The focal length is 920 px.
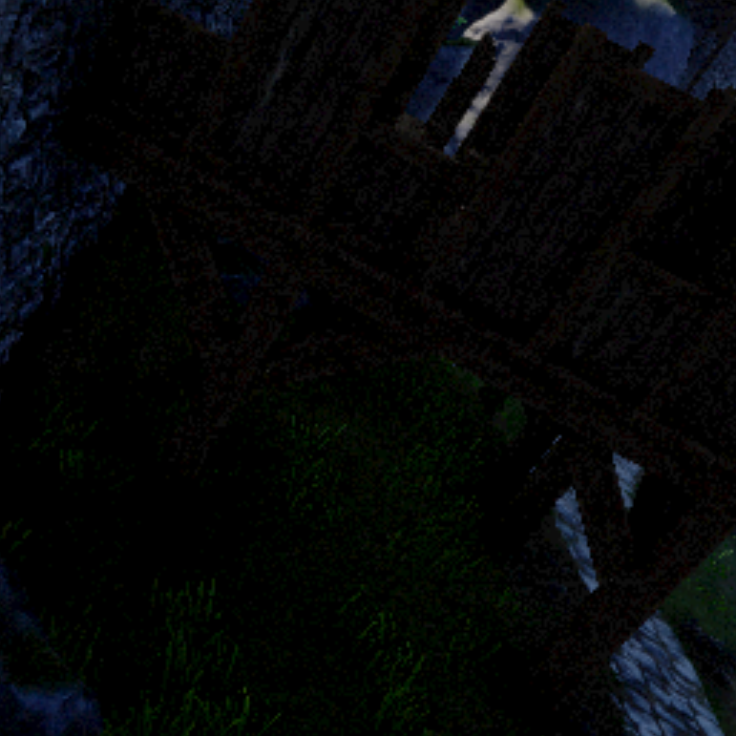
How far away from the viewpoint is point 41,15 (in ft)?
19.0

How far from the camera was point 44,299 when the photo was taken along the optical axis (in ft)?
26.7

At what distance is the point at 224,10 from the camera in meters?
11.5

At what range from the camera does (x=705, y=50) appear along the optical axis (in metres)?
50.2

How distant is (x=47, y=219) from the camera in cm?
744

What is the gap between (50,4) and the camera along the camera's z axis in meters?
5.78
